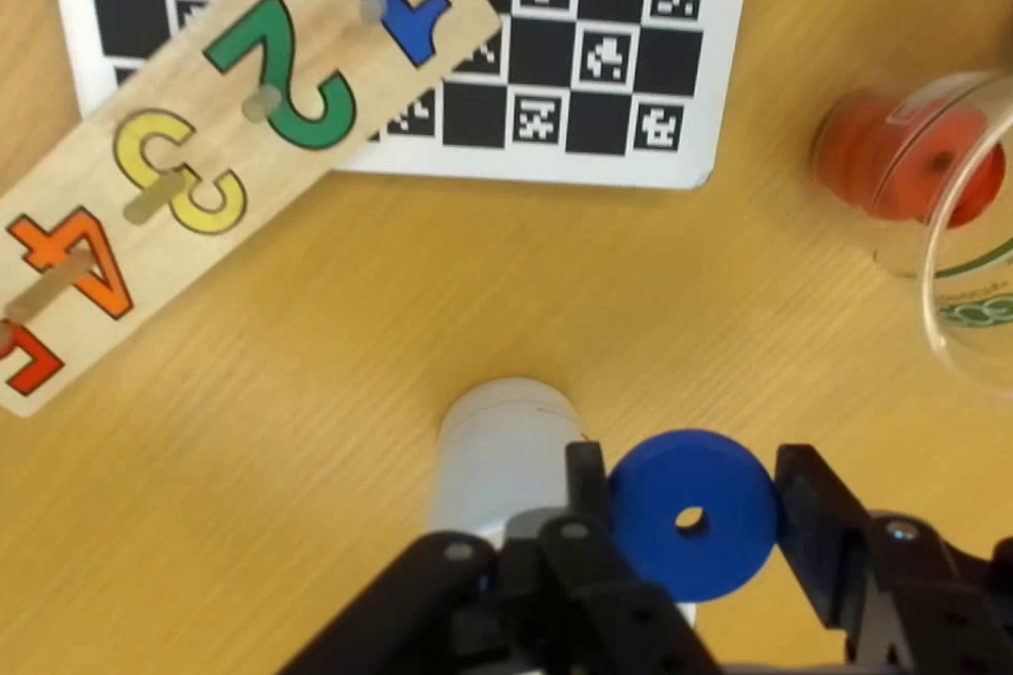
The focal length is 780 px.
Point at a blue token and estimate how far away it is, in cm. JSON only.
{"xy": [694, 478], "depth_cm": 16.3}
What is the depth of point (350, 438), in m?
0.313
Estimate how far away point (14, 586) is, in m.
0.320
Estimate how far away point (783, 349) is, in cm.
32.6
